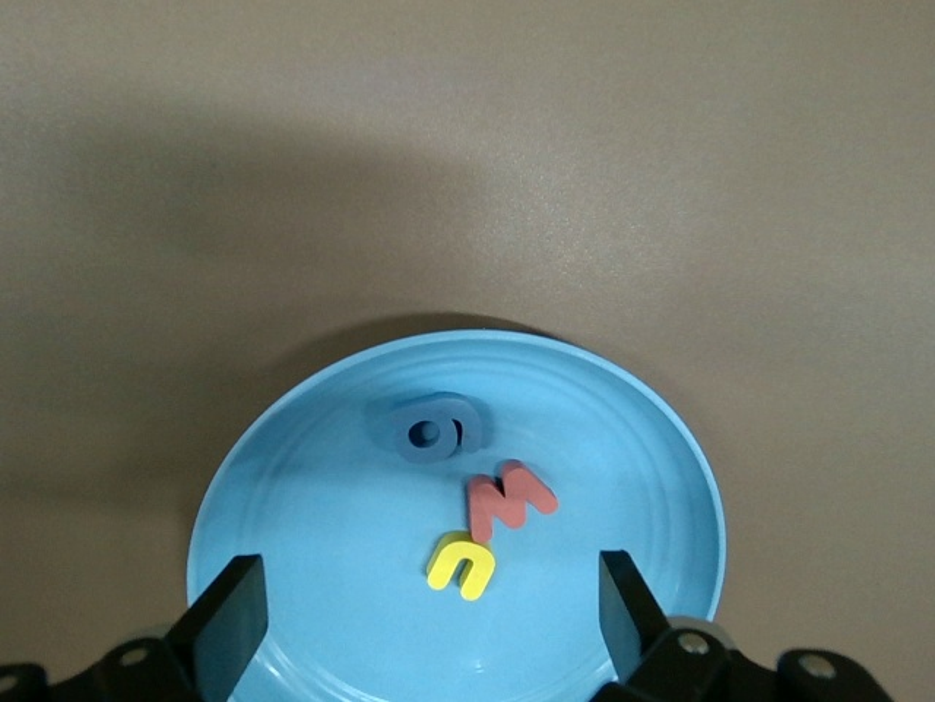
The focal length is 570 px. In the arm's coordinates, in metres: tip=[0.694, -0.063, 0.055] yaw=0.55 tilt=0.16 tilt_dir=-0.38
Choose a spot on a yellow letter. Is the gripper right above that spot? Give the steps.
Yellow letter: at (456, 547)
Spot straight below the gripper: (427, 477)
Gap right in the image ≈ 0.010 m
Gap up in the image ≈ -0.027 m
Image right, in the arm's axes = (cos(yaw), sin(yaw)) = (cos(0.55), sin(0.55)) = (0.853, 0.523)
Image up, in the arm's axes = (-sin(yaw), cos(yaw)) = (-0.523, 0.853)
Move = gap right × image right + gap up × image up = 0.010 × (0.853, 0.523) + (-0.027) × (-0.523, 0.853) = (0.023, -0.018) m
Target = tip + move = (0.694, -0.063) + (0.023, -0.018) = (0.717, -0.081) m
Length of the move = √(0.023² + (-0.018)²) = 0.029 m
Lined up (within 0.02 m)? 0.029 ≥ 0.02, so no
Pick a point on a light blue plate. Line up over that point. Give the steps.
Light blue plate: at (316, 493)
Spot straight below the gripper: (427, 477)
Gap right in the image ≈ -0.042 m
Gap up in the image ≈ -0.004 m
Image right, in the arm's axes = (cos(yaw), sin(yaw)) = (cos(0.55), sin(0.55)) = (0.853, 0.523)
Image up, in the arm's axes = (-sin(yaw), cos(yaw)) = (-0.523, 0.853)
Move = gap right × image right + gap up × image up = -0.042 × (0.853, 0.523) + (-0.004) × (-0.523, 0.853) = (-0.034, -0.025) m
Target = tip + move = (0.694, -0.063) + (-0.034, -0.025) = (0.660, -0.088) m
Length of the move = √((-0.034)² + (-0.025)²) = 0.042 m
Lined up to begin with (within 0.02 m)? 0.042 ≥ 0.02, so no
